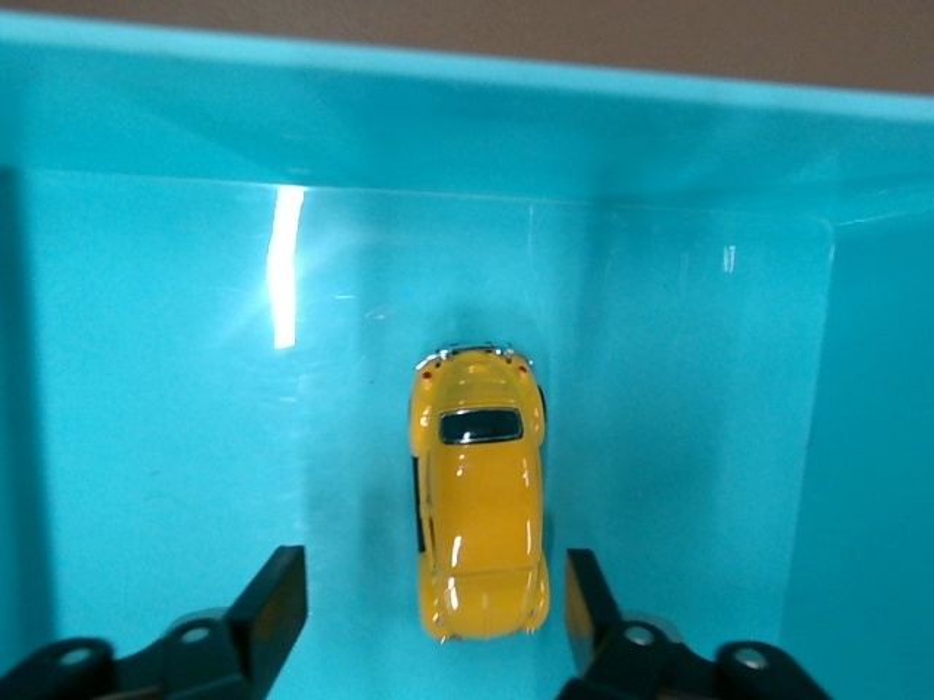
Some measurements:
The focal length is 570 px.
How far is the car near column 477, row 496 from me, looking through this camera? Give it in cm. I'd say 17.1cm.
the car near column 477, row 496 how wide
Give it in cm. About 4.0cm, judging by the image.
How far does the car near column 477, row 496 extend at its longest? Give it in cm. 9.2cm end to end.
